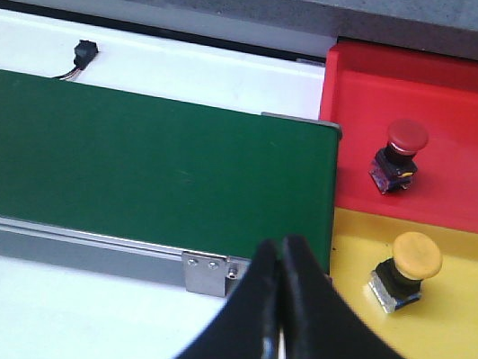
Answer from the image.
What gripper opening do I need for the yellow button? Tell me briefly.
Looks like 1.4 in.

